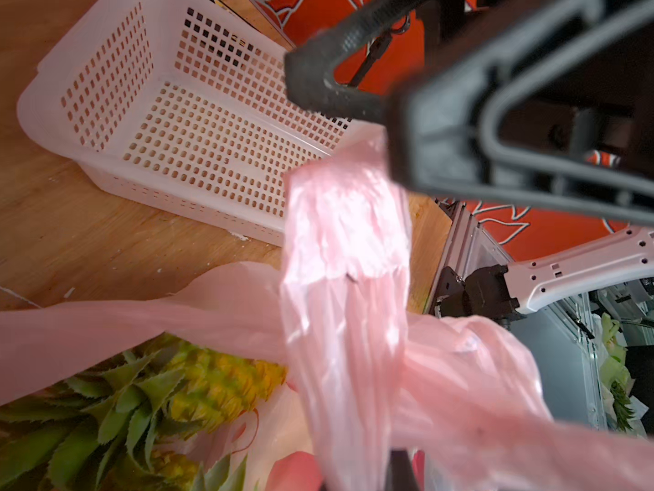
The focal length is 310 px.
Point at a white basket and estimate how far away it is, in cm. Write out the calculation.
Pixel: (153, 97)
Edge pixels: (130, 199), (246, 24)
Span in the image = sqrt((246 - 130)^2 + (199 - 24)^2) = 210 px
True span: about 25.5 cm
Distance = focal length * true span / span in the image = 310 * 25.5 / 210 = 37.6 cm
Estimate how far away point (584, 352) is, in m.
0.833
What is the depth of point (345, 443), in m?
0.068
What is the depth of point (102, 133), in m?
0.314
